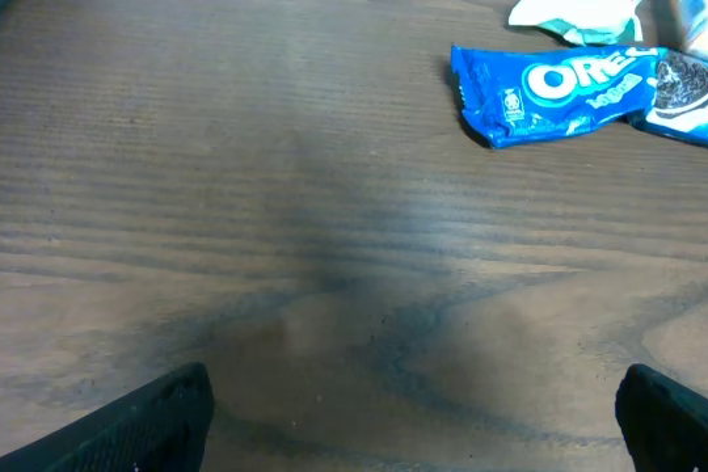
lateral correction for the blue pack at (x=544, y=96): Right
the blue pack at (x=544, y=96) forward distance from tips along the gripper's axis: 16 centimeters
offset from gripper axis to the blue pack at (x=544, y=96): Right 7 centimeters, up 4 centimeters
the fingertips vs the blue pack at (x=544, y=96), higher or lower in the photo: Lower
